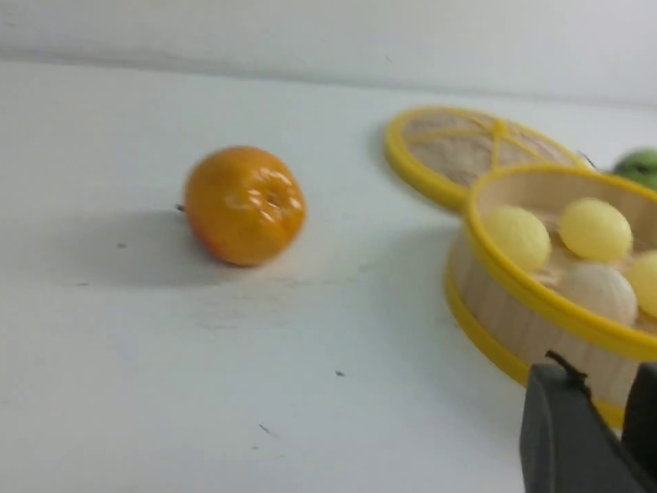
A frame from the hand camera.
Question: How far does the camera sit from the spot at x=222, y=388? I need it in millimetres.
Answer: 350 mm

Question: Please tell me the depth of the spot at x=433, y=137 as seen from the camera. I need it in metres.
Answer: 0.625 m

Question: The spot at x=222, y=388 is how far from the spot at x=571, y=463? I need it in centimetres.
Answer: 28.7 cm

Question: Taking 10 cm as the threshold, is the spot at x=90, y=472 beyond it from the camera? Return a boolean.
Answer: true

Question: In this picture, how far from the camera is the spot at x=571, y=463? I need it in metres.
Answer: 0.084 m

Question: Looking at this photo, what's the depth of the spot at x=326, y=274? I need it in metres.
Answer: 0.454 m

